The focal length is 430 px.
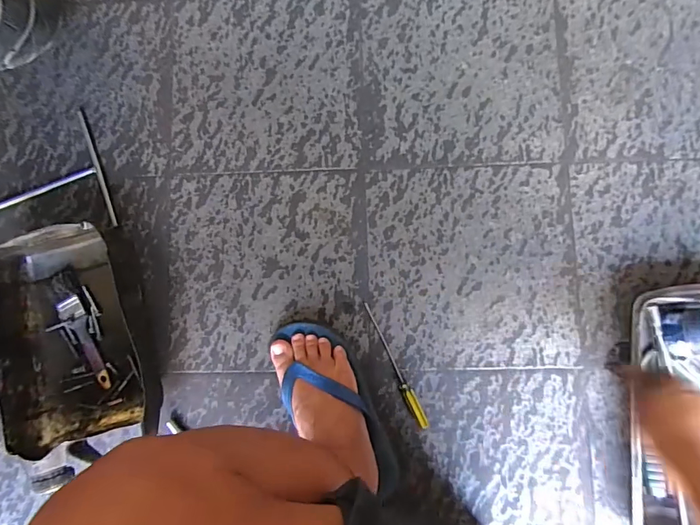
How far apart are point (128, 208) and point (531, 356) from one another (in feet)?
2.055

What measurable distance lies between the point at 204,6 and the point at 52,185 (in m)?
0.368

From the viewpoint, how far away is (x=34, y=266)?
24.14 inches

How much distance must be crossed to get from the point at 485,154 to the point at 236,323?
0.445m

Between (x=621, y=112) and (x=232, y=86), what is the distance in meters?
0.585

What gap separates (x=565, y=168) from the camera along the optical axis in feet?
2.110

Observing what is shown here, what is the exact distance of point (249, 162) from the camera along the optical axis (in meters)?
0.644

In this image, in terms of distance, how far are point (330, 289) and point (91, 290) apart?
35.3 cm

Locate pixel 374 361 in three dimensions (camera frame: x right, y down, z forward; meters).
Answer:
(0.034, 0.141, 0.611)

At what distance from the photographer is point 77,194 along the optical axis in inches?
25.05

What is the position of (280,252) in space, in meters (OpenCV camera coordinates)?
(-0.105, -0.014, 0.631)

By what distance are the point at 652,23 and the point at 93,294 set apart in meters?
0.929

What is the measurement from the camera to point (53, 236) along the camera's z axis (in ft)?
1.847

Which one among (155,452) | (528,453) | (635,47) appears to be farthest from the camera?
(635,47)

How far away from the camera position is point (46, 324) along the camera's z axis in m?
0.611

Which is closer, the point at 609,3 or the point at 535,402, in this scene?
the point at 535,402

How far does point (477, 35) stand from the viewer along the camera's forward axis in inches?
26.09

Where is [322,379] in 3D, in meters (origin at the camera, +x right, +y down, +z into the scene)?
(-0.038, 0.156, 0.569)

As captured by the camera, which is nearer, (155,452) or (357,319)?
(155,452)

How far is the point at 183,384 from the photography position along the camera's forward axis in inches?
23.78

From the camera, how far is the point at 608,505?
591 mm

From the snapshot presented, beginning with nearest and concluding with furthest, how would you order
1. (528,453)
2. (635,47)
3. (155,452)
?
(155,452) → (528,453) → (635,47)
